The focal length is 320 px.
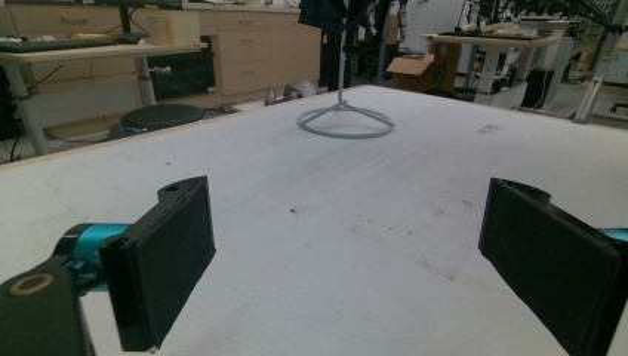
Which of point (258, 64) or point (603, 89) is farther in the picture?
point (603, 89)

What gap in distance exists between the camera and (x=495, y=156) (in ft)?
1.191

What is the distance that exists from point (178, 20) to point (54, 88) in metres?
1.143

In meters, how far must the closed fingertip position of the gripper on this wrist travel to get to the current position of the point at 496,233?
0.048

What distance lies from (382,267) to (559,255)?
5.24 inches

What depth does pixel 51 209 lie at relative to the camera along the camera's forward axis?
0.239m

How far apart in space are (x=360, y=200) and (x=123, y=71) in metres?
2.428

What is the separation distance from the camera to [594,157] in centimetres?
37.2

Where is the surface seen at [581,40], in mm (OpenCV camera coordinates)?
(1250, -632, 1483)

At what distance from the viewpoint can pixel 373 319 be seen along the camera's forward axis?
0.526 ft

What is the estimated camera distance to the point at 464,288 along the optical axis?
181 mm

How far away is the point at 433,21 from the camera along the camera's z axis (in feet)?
11.621

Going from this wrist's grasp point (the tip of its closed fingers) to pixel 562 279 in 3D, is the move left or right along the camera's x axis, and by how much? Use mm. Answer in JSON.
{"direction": "right", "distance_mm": 41}

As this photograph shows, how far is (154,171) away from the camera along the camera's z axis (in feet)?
0.990

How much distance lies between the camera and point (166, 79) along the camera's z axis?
254.9cm

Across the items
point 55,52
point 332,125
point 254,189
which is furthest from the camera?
point 55,52

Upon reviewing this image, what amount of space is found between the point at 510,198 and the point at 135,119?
4.273ft

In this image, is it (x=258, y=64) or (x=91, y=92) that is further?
(x=258, y=64)

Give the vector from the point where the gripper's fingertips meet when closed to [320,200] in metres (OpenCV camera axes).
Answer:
(-0.004, 0.013, 0.150)

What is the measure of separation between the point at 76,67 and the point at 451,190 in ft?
8.060

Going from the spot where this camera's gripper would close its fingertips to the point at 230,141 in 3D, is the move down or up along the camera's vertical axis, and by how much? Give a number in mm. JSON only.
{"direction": "up", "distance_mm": 48}

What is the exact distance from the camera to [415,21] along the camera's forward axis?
12.027 feet

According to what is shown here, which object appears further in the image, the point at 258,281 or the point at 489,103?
the point at 489,103

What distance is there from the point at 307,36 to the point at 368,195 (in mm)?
3423

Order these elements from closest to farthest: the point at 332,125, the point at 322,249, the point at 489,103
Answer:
the point at 322,249, the point at 332,125, the point at 489,103

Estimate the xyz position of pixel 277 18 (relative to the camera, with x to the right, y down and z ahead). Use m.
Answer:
(-0.333, -1.496, 3.028)

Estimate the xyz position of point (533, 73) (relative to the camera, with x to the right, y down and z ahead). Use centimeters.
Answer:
(190.5, -88.9, 274.1)
